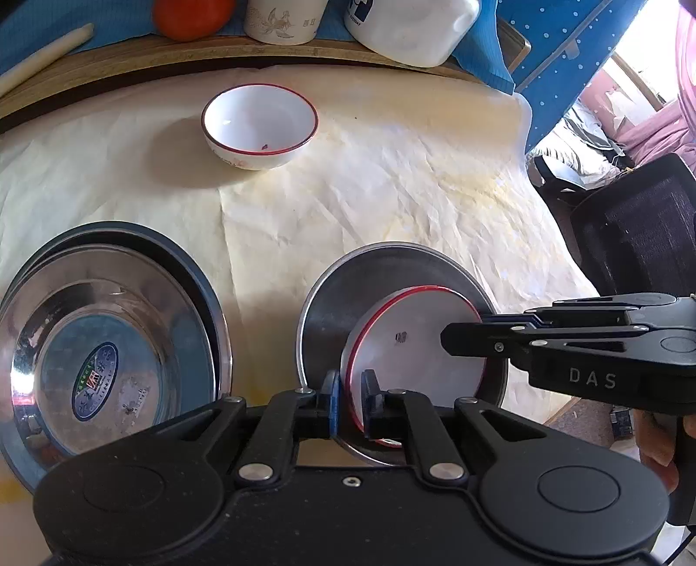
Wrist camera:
I need to know: is the spot at (x=254, y=249) over 0.3 metres from the camera? Answer: No
Depth of the spot at (x=577, y=287) from the viewer? Round it. Answer: About 0.30 metres
Am I right that the spot at (x=178, y=329) is closer to the camera than the spot at (x=404, y=56), or not? Answer: Yes
is the spot at (x=435, y=124) closer than 0.6 metres to the camera Answer: Yes
What is the depth value of the spot at (x=126, y=387)? Round it. Answer: About 0.15 metres
What is the depth value of the spot at (x=343, y=341)? Round it. Answer: About 0.17 metres
